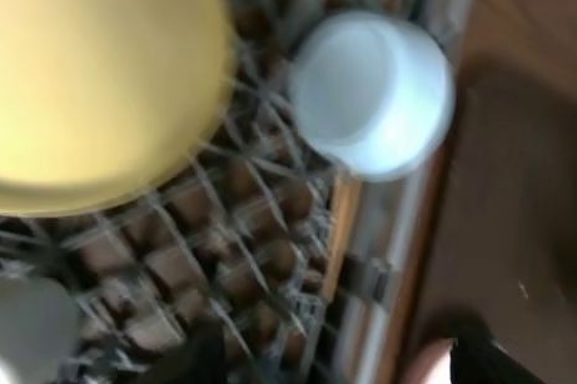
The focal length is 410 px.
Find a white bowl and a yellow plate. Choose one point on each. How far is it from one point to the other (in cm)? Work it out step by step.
White bowl: pixel (372, 84), depth ≈ 26.2 cm
Yellow plate: pixel (85, 59), depth ≈ 21.6 cm
Gap in the image plane ≈ 15.7 cm
Depth gap = 26.2 - 21.6 = 4.6 cm
Distance = √(gap in the image plane² + depth gap²) = √(15.7² + 4.6²) = 16.4 cm
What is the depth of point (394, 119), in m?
0.263
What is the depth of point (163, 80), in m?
0.228
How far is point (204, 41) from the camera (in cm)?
23.1
